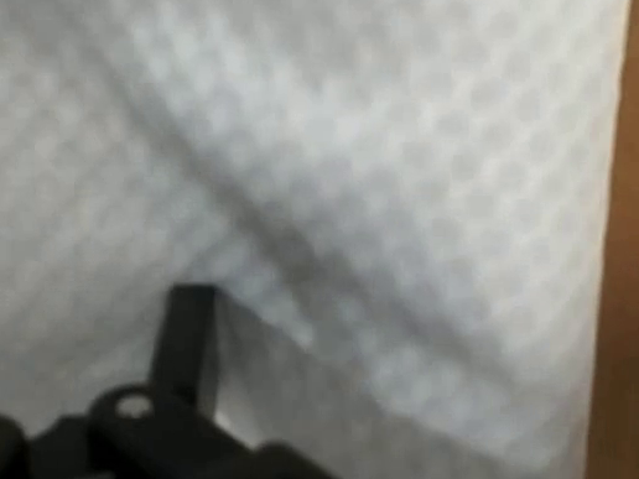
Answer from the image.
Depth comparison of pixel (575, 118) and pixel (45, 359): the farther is pixel (45, 359).
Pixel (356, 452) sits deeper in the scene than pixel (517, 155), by 0.024 metres.
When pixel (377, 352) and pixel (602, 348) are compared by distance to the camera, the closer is pixel (377, 352).
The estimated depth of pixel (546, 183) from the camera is 0.134 metres.
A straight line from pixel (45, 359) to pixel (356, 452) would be 0.060 metres long.
